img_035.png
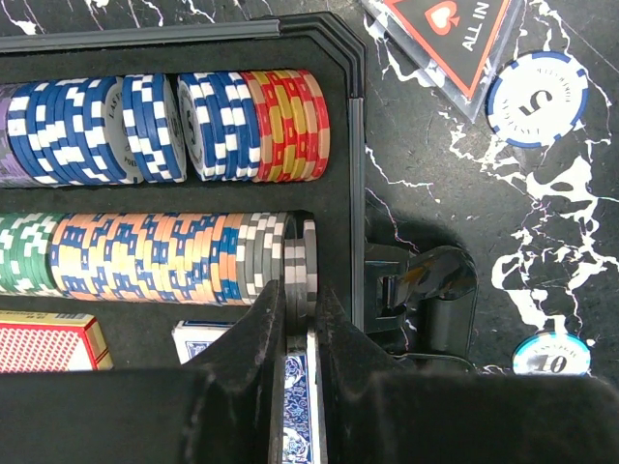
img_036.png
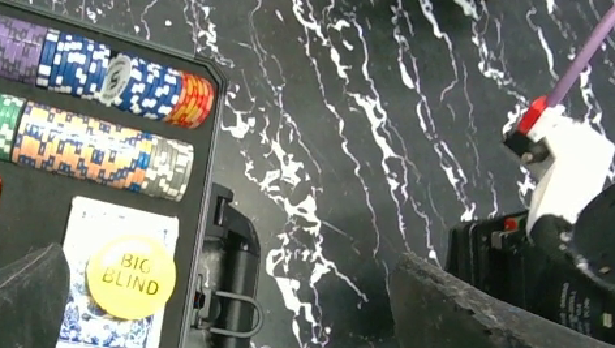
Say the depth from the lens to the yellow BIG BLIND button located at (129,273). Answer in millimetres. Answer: 305 mm
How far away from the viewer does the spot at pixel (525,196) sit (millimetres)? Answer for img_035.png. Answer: 198 mm
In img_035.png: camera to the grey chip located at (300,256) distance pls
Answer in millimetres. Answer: 142 mm
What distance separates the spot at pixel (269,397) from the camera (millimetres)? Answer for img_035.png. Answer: 65 mm
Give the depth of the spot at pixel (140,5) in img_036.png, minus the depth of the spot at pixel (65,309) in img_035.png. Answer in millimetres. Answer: 242 mm
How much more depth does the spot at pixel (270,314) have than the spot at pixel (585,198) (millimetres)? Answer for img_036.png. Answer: 71 mm
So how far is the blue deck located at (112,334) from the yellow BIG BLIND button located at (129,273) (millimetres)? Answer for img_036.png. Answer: 37 mm
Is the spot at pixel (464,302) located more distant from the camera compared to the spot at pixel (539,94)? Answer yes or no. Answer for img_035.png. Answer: yes
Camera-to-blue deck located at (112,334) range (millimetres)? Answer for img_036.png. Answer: 306 mm
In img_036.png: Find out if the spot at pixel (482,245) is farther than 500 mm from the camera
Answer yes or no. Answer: no
